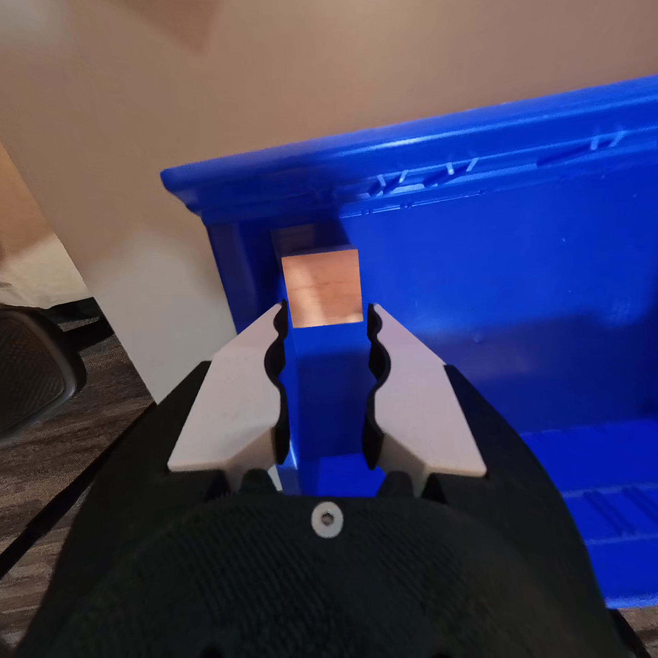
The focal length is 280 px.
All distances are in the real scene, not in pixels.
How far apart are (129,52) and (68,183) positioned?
0.079m

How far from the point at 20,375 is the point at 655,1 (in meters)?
0.406

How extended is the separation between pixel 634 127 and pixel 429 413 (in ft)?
0.361

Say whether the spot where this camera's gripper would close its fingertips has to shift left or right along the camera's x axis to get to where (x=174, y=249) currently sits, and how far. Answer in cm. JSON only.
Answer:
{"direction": "left", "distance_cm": 9.9}

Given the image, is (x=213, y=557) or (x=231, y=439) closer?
(x=213, y=557)

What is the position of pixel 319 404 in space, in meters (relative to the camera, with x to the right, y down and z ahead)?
(-0.007, 0.058, 0.213)

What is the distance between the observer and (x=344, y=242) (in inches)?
6.83

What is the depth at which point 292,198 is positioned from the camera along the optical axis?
0.339 feet

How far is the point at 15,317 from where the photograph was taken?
6.56 inches

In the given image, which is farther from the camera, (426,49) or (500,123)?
(426,49)

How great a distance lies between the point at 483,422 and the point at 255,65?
19.5cm

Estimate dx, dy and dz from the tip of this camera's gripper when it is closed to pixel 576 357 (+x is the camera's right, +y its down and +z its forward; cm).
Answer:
(17.8, 3.5, 4.7)

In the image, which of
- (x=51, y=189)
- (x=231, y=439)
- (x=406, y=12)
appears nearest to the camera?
(x=231, y=439)

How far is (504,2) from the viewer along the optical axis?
13.6 cm

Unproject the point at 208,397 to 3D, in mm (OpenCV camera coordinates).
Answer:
(-35, 20, 79)

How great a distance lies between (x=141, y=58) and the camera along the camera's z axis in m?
0.144

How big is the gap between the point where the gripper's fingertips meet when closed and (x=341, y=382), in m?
0.077

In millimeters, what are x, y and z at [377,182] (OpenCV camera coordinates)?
(17, -53, 100)

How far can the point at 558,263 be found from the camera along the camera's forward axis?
0.177 m

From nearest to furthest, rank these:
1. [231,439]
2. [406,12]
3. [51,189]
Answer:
[231,439]
[406,12]
[51,189]

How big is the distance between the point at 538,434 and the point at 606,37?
0.247 meters

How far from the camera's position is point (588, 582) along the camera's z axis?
0.046m

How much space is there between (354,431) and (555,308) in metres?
0.167

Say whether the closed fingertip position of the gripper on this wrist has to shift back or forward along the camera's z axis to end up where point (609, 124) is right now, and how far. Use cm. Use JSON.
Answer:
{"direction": "back", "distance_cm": 7.3}

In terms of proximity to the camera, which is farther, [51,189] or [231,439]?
[51,189]

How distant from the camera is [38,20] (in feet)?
0.455

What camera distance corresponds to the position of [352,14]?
138 millimetres
